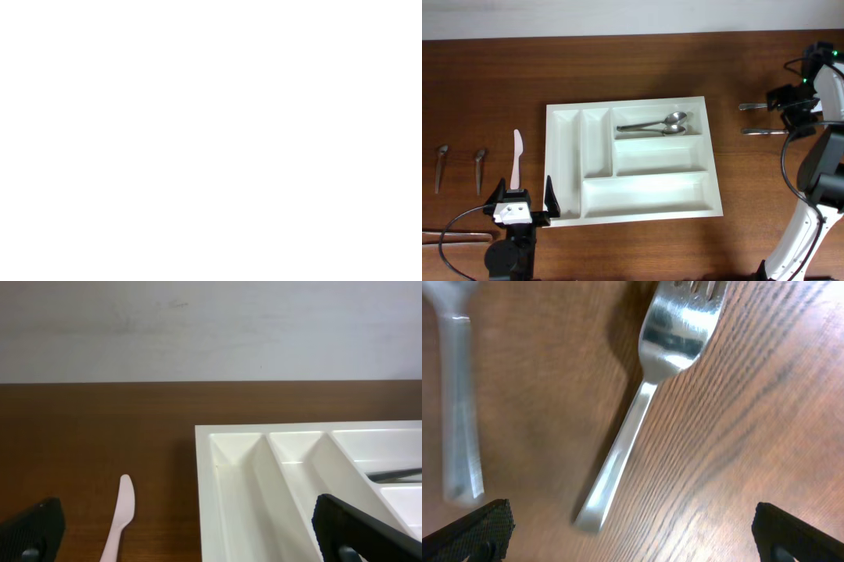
Question: How far does the hand have to reach forward to get level with the knife at 119,523?
A) 0.023 metres
B) 0.042 metres
C) 0.074 metres
D) 0.133 metres
Answer: D) 0.133 metres

Question: Right or left: which way to slide the gripper toward the knife at 119,523?
A) left
B) right
Answer: A) left

Question: What up/down adjustment of the end effector, in its own frame, centers it on the knife at 119,523?
A) up 0.156 metres
B) down 0.156 metres
Answer: B) down 0.156 metres

